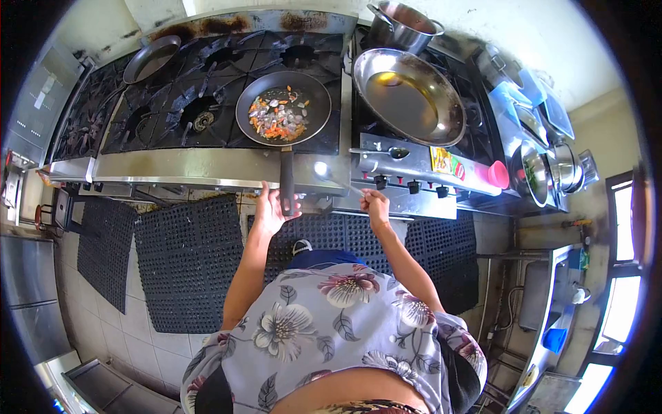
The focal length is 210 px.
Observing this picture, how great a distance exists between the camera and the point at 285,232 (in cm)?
133.1

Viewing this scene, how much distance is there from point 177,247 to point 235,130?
111.2 centimetres

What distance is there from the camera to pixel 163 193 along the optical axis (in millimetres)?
1246

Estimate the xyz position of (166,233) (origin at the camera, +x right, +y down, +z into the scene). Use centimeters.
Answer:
(-111.4, 13.6, 120.4)

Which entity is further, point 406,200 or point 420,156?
point 406,200

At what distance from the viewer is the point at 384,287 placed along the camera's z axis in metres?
0.238

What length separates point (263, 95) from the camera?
1.785 feet

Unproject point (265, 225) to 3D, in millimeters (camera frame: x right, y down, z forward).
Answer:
(-117, 24, 424)

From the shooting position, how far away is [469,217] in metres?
1.570

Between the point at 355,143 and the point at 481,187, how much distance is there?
1.764 ft

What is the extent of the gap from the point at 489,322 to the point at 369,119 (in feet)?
6.794

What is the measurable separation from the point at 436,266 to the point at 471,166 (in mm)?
1055

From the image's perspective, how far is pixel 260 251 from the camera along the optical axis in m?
0.410

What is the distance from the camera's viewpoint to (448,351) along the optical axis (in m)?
0.161

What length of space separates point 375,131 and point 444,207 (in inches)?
24.08

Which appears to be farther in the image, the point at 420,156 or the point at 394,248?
the point at 420,156

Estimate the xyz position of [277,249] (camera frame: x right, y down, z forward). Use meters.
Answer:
(-0.286, 0.224, 1.310)

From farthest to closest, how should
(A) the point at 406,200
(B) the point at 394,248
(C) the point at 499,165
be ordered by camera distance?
(A) the point at 406,200, (C) the point at 499,165, (B) the point at 394,248

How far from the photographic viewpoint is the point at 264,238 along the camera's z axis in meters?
0.419

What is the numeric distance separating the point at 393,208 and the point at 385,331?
773mm

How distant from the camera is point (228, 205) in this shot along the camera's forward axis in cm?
129.5

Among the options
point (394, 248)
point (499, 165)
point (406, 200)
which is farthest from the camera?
point (406, 200)
